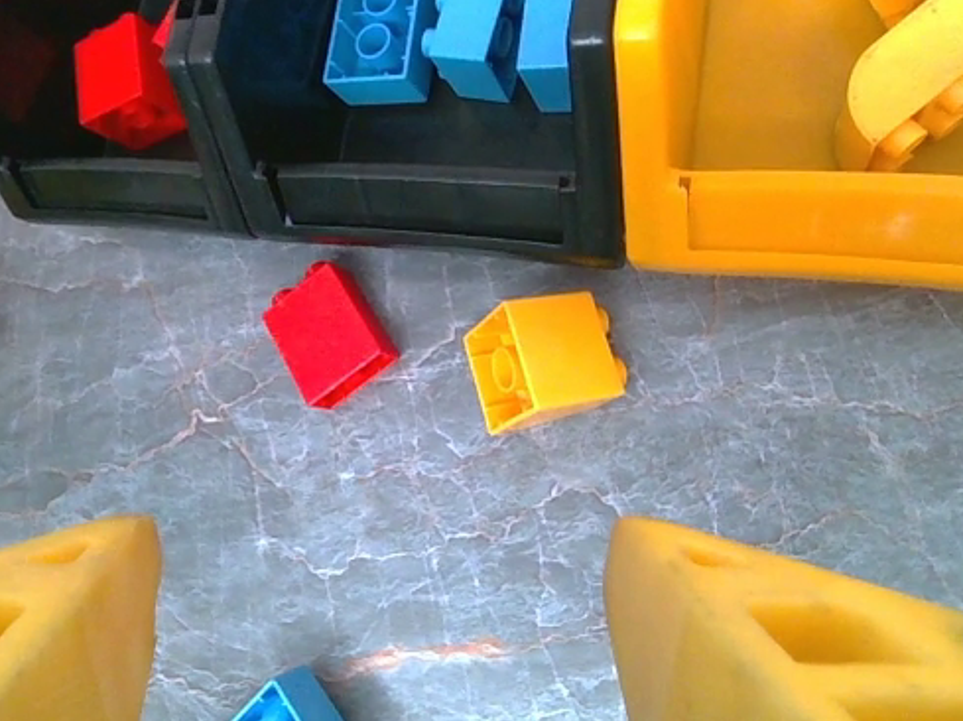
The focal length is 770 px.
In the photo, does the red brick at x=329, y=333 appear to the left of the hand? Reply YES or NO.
YES
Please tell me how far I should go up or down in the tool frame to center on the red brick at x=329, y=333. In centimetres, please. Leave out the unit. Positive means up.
-5.9
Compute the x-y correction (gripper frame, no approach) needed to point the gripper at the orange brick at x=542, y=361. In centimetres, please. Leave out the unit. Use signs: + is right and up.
4.3, -4.3
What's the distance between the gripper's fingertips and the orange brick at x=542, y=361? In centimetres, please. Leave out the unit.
12.4
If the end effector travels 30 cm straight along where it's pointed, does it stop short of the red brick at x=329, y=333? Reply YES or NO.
NO
